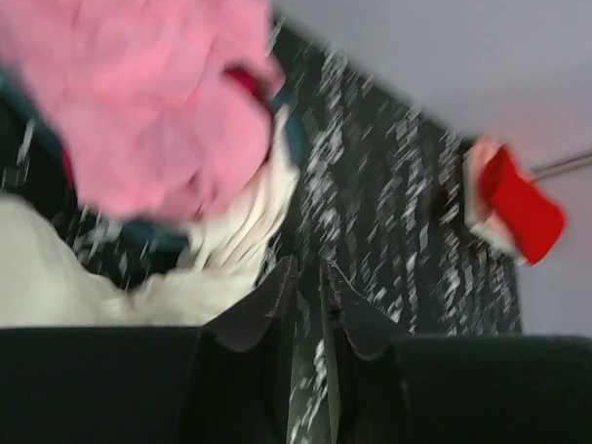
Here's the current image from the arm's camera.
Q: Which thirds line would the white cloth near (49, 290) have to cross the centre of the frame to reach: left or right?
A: Right.
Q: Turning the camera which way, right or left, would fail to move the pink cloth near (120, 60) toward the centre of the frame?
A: Right.
